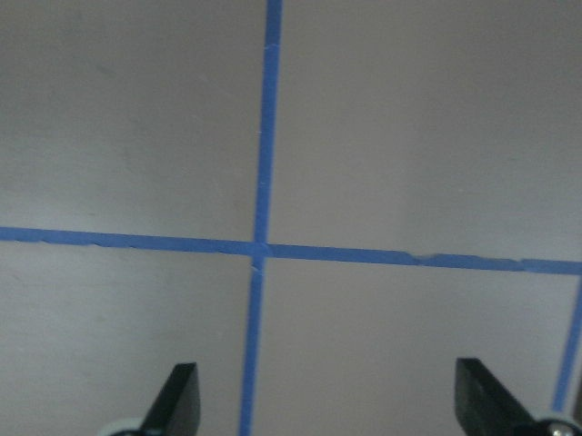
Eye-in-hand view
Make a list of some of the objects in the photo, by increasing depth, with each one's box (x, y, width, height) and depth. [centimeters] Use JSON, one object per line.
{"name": "blue tape", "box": [254, 0, 28, 243], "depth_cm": 27.1}
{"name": "blue tape", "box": [0, 227, 266, 29], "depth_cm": 29.5}
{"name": "blue tape", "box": [268, 244, 314, 31], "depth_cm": 30.0}
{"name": "blue tape", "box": [239, 256, 27, 180], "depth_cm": 31.3}

